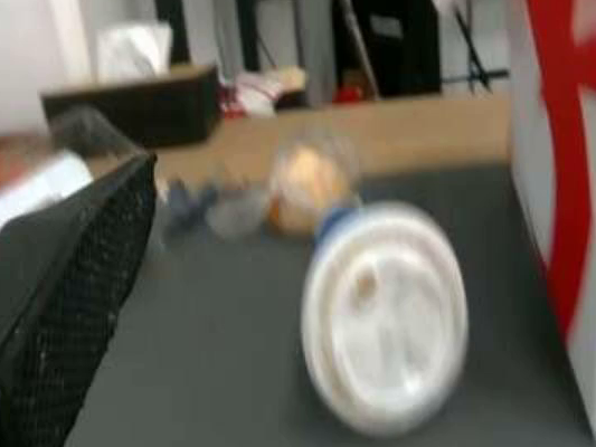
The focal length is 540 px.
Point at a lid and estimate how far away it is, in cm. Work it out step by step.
Location: (382, 300)
Edges: (302, 319), (466, 319)
Size in pixels = 466 - 302 = 164 px
Real size ≈ 8.8 cm
Depth = focal length × real size / size in pixels = 540 × 8.8 / 164 = 29.0 cm
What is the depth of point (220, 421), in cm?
32.2
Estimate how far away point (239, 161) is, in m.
0.69
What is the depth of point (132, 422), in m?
0.33
